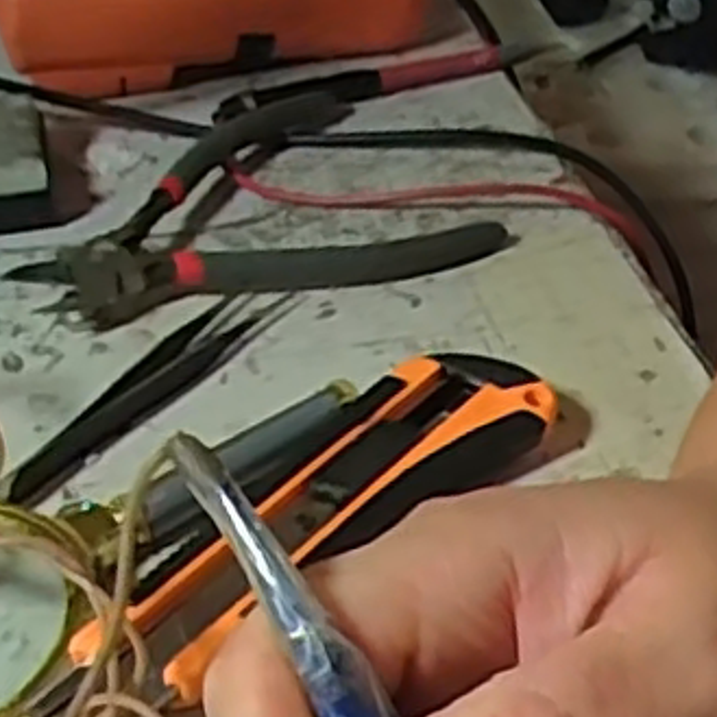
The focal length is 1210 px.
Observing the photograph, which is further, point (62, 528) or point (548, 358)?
point (548, 358)

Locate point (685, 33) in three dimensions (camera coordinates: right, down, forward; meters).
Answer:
(0.216, -0.215, 0.796)

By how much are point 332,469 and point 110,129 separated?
242 millimetres

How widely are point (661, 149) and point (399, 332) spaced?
39.8cm

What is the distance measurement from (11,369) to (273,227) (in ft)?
0.351

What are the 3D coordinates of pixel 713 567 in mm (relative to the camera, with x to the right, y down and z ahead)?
(53, 31, 176)

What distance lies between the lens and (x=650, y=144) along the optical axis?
0.709 meters

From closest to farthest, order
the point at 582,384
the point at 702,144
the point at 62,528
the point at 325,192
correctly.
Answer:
1. the point at 62,528
2. the point at 582,384
3. the point at 325,192
4. the point at 702,144

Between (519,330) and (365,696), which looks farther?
(519,330)

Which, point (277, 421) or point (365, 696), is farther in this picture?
point (277, 421)

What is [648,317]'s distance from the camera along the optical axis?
14.31 inches

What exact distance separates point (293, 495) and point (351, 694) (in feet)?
0.400

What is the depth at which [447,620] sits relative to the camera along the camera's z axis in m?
0.174

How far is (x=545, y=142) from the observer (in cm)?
45.6

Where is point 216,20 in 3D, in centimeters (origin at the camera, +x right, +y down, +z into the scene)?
(-5.8, -14.0, 50.8)

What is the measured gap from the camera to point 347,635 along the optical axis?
0.545 ft

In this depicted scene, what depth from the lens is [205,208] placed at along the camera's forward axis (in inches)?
16.76

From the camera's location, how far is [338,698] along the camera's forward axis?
0.530ft

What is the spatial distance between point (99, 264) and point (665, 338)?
0.172 m

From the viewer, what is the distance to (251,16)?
20.26 inches

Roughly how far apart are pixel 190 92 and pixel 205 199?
9.7 centimetres

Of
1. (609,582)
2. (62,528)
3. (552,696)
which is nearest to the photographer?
(552,696)

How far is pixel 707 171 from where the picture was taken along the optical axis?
0.702 m
